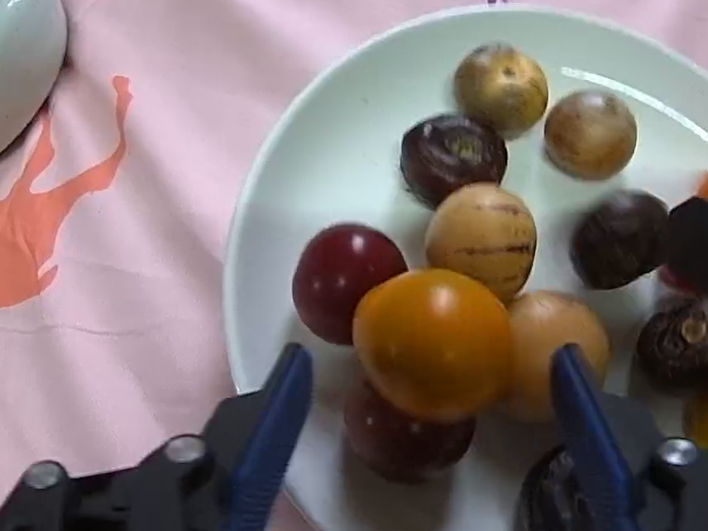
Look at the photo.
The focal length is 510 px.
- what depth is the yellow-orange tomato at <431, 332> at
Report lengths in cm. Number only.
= 12.1
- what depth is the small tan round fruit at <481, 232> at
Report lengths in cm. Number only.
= 15.8
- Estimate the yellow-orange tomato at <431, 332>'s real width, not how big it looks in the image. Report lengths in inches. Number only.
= 1.6
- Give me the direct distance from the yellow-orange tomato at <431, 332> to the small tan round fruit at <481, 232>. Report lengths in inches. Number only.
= 1.8
